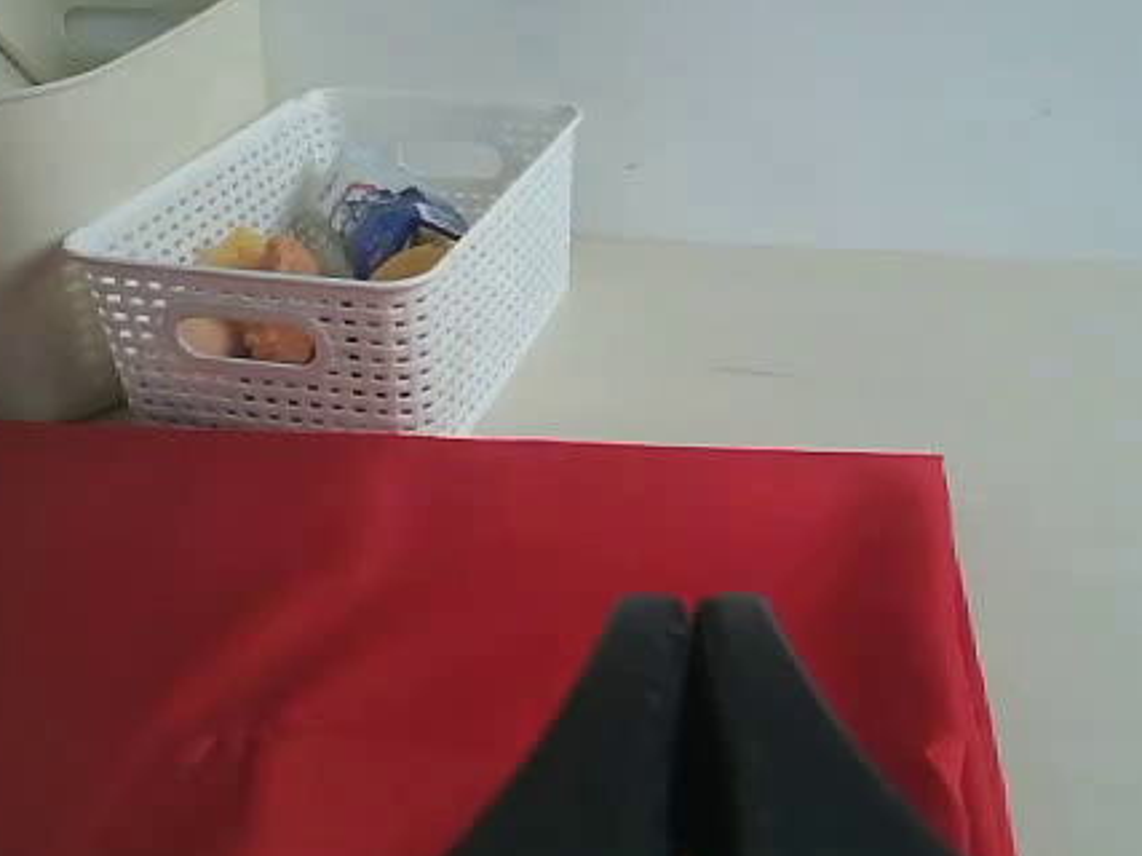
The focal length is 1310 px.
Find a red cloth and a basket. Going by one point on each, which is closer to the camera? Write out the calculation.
Red cloth: at (180, 691), depth ~ 39.4 cm
Basket: at (415, 351), depth ~ 48.1 cm
Compare the depths: 39.4 < 48.1
Answer: red cloth
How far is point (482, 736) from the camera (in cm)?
37.8
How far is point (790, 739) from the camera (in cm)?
9.0
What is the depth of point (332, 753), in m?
0.37
